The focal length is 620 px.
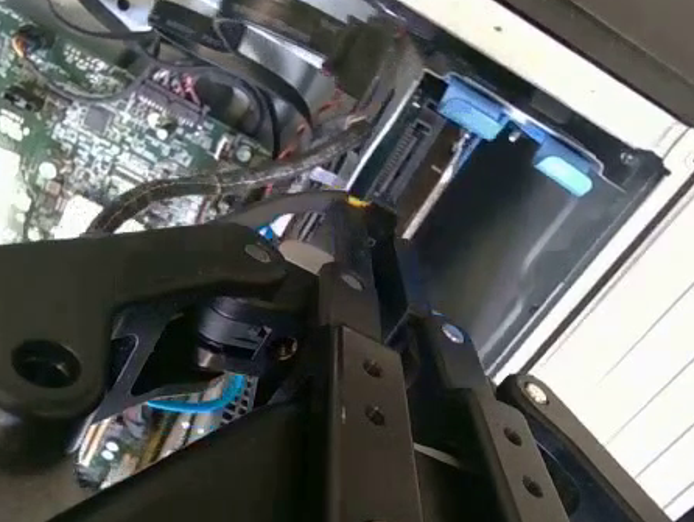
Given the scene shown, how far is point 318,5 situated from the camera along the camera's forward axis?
0.675 feet

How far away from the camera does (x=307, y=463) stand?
7.9cm

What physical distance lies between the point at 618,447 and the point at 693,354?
8.3 centimetres

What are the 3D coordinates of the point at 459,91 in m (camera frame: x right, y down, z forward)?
(0.029, -0.044, 0.161)

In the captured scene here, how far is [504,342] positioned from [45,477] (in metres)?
0.15

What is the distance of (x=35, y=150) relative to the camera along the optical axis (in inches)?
12.42

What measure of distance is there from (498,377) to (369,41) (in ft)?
0.39

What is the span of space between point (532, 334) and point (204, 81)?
0.659 feet

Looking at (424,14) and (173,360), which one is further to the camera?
(424,14)

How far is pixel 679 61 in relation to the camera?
0.14m

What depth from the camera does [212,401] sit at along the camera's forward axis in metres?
0.26

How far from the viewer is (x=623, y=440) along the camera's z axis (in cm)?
40.7

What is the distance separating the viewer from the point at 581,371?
383mm

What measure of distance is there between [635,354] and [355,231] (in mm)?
296

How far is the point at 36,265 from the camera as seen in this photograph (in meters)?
0.08

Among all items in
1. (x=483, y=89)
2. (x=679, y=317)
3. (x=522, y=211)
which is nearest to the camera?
(x=483, y=89)

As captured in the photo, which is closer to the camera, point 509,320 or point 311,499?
point 311,499

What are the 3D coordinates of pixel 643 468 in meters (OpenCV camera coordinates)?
(0.205, 0.143, 0.421)

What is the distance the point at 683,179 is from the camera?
15.7cm

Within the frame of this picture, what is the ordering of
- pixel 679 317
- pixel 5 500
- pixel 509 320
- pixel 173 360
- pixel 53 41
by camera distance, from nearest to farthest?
pixel 5 500, pixel 173 360, pixel 509 320, pixel 53 41, pixel 679 317

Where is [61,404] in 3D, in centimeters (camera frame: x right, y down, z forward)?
(-3.1, 1.6, 6.6)

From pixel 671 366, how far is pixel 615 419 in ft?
0.17

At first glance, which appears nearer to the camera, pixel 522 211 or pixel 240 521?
pixel 240 521
